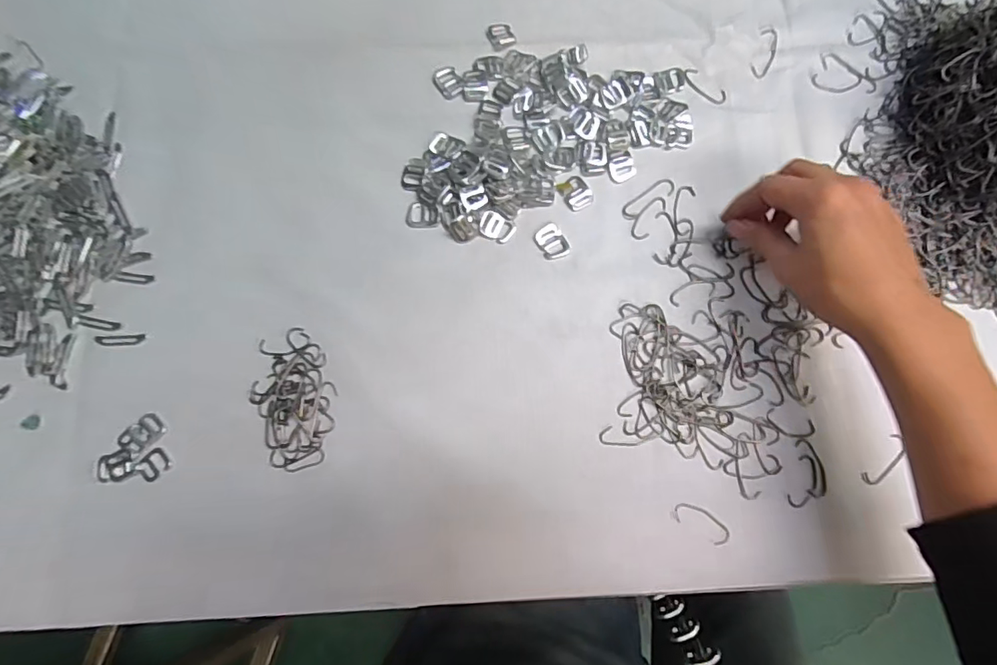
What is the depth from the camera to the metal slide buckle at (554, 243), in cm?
36.7
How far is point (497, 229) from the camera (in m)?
0.365
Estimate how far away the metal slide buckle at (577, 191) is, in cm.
37.5
